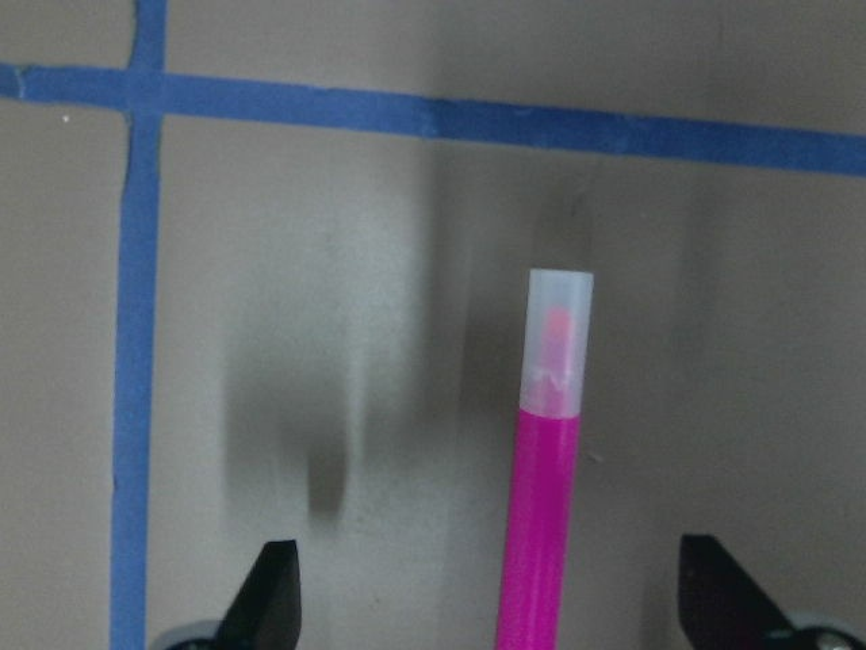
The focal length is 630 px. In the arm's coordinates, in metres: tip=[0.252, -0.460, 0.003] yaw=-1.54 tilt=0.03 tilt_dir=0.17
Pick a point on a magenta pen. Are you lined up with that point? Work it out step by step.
Magenta pen: at (541, 515)
Where the gripper would land: (482, 535)
Error right in the image: about 0.014 m
Error up in the image: about 0.009 m
Image right, in the arm's axes = (cos(yaw), sin(yaw)) = (cos(-1.54), sin(-1.54)) = (0.031, -1.000)
Image up, in the arm's axes = (-sin(yaw), cos(yaw)) = (1.000, 0.031)
Move = error right * image right + error up * image up = 0.014 * (0.031, -1.000) + 0.009 * (1.000, 0.031) = (0.009, -0.014) m
Target = tip + move = (0.252, -0.460) + (0.009, -0.014) = (0.261, -0.474) m
Length of the move = sqrt(0.009^2 + (-0.014)^2) = 0.017 m
Lined up (within 0.02 m)? 0.017 < 0.02, so yes
